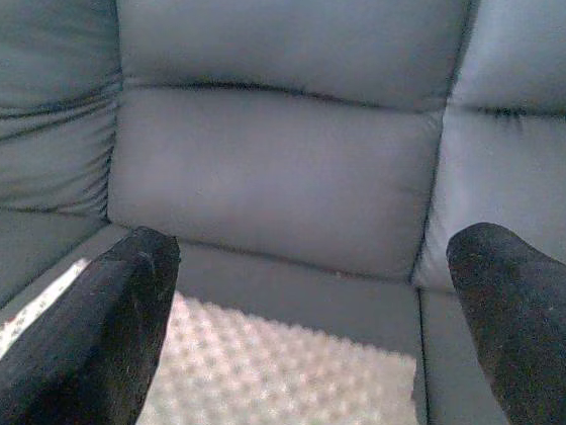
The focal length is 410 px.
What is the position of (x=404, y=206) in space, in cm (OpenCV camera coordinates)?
(18.8, -0.9, 62.8)

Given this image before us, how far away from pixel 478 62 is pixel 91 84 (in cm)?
61.5

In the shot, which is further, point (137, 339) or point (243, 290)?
point (243, 290)

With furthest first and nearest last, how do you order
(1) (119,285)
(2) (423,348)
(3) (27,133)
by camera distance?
(3) (27,133) → (2) (423,348) → (1) (119,285)

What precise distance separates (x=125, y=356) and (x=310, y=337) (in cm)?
40.7

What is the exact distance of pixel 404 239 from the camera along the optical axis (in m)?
0.635

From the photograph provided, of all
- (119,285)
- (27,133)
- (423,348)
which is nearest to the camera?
(119,285)

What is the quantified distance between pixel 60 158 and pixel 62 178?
0.035 m

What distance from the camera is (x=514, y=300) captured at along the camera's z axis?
72mm

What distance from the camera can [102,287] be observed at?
0.069 meters

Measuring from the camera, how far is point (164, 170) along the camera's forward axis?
67.8cm

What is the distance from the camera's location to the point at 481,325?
8.5 centimetres

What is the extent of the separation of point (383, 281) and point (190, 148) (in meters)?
0.380

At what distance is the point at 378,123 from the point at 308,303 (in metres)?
0.290

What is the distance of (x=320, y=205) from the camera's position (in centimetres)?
63.4

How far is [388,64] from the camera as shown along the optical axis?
0.591m

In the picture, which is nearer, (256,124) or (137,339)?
(137,339)

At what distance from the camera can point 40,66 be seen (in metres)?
0.664

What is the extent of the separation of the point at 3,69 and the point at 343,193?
58.1 cm

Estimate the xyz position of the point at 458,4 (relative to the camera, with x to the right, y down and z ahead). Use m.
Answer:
(0.236, -0.280, 0.549)

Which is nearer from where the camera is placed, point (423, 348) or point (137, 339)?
point (137, 339)

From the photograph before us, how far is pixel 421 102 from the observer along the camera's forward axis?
0.616m

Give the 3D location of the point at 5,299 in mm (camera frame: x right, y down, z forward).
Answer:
(-383, 120, 562)
